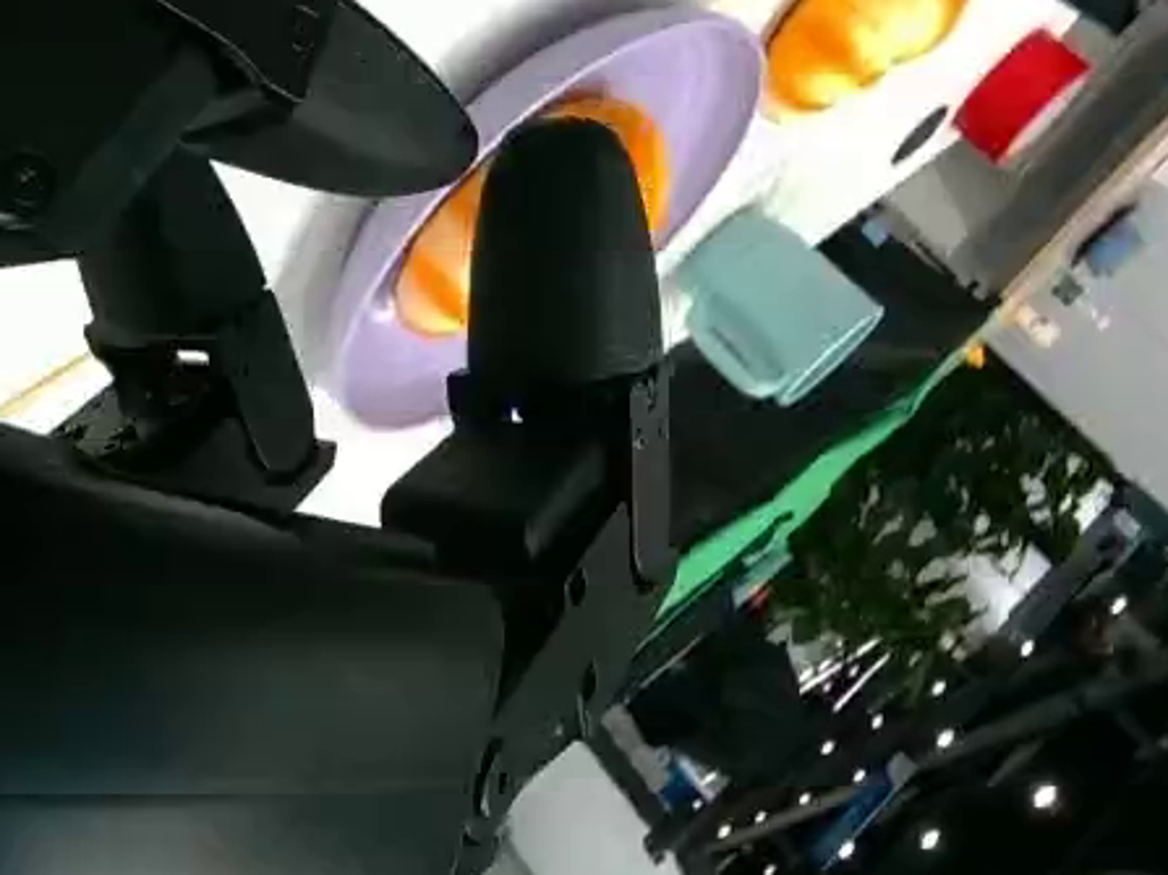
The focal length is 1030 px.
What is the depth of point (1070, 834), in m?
4.369
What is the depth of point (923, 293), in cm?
123.1
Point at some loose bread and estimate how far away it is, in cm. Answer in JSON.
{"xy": [868, 1], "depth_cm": 39.3}
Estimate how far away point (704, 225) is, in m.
0.555
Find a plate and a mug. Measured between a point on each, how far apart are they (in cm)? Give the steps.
Plate: at (693, 100), depth ≈ 38.3 cm
Mug: at (779, 304), depth ≈ 56.0 cm
Gap across the image ≈ 10.3 cm
Depth gap = 56.0 - 38.3 = 17.7 cm
Distance = √(gap across the image² + depth gap²) = √(10.3² + 17.7²) = 20.5 cm
